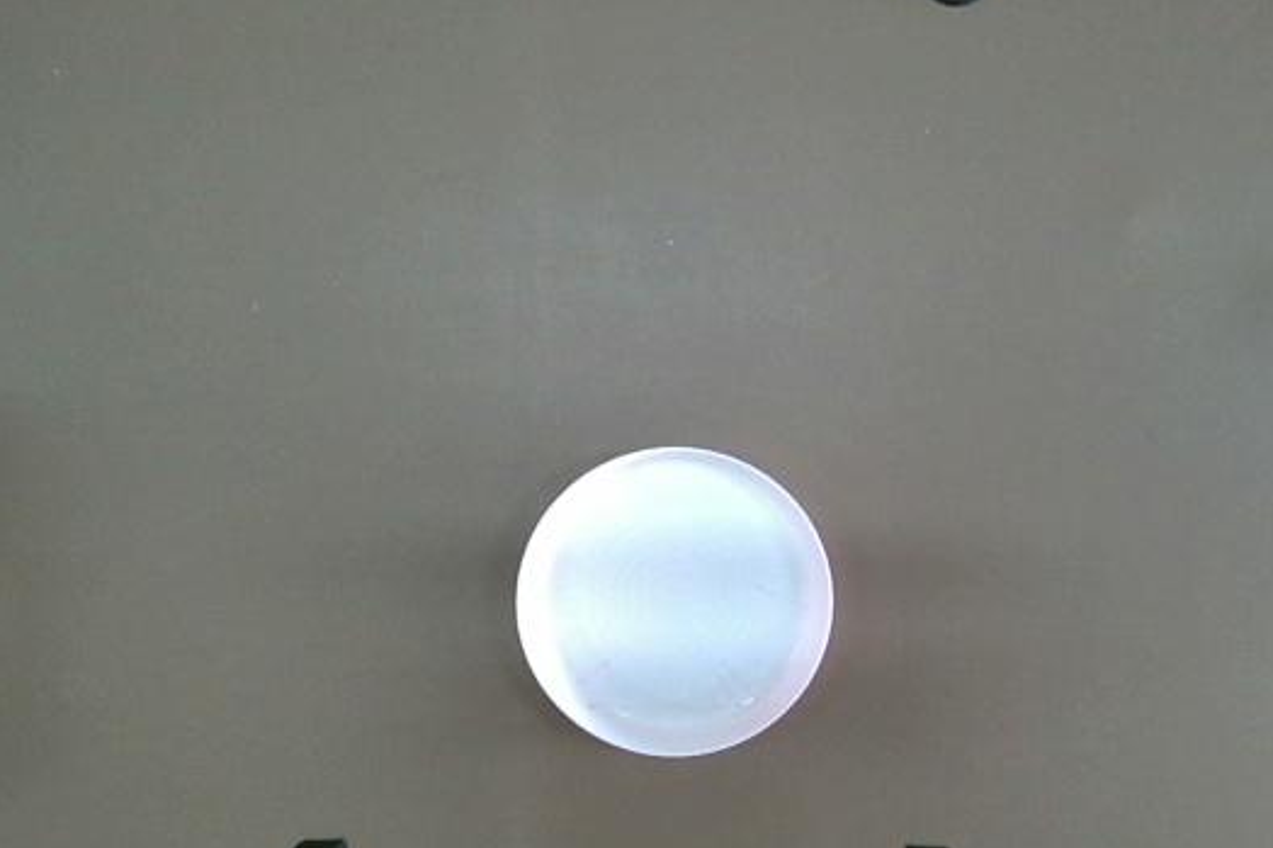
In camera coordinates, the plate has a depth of 55.8 centimeters.
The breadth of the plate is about 18.3 centimeters.
